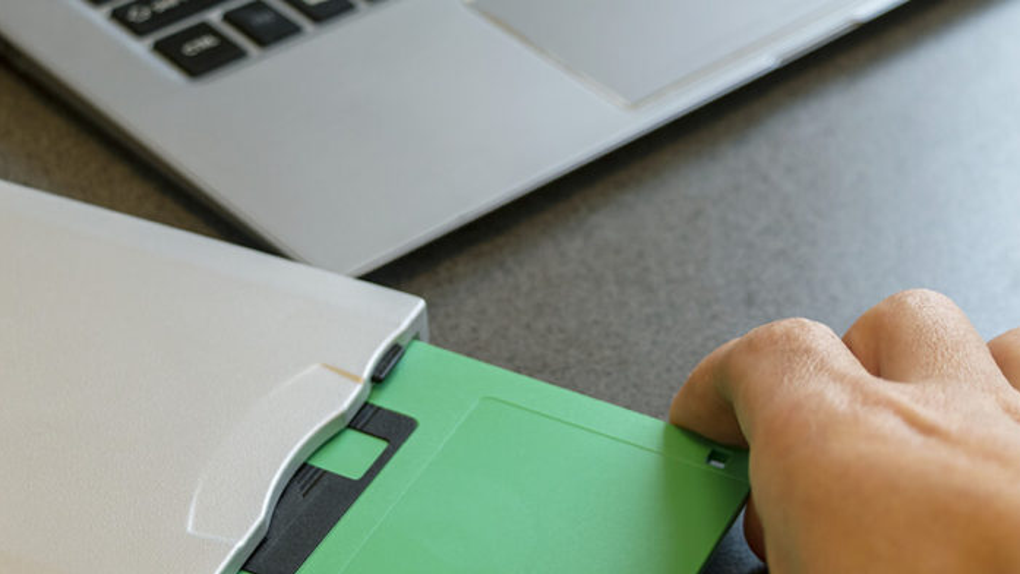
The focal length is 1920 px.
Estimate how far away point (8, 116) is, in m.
0.389
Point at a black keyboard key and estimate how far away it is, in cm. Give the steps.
Pixel: (199, 49)
Edges: (154, 47), (245, 53)
Size in pixels = √((245 - 154)² + (53 - 47)²) = 91 px
Physical size ≈ 1.8 cm
Depth = focal length × physical size / size in pixels = 1920 × 1.8 / 91 = 38.0 cm
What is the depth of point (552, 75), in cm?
38.1
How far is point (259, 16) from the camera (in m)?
0.387
